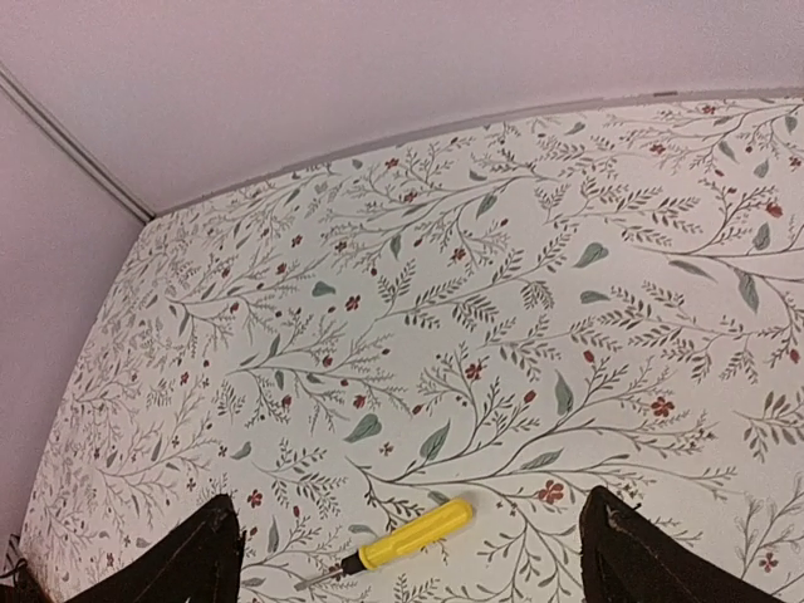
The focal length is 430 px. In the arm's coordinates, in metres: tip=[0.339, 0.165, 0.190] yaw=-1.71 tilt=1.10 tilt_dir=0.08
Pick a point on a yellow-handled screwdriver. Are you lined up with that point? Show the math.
Yellow-handled screwdriver: at (454, 514)
Spot straight below the gripper: (530, 538)
Offset right in the image ≈ -0.045 m
Offset up in the image ≈ 0.021 m
Image right, in the arm's axes = (cos(yaw), sin(yaw)) = (cos(-1.71), sin(-1.71)) = (-0.139, -0.990)
Image up, in the arm's axes = (-sin(yaw), cos(yaw)) = (0.990, -0.139)
Move = offset right × image right + offset up × image up = -0.045 × (-0.139, -0.990) + 0.021 × (0.990, -0.139) = (0.027, 0.042) m
Target = tip + move = (0.339, 0.165) + (0.027, 0.042) = (0.366, 0.207) m
Distance to move = √(0.027² + 0.042²) = 0.050 m
Lined up (within 0.02 m)? 0.050 ≥ 0.02, so no
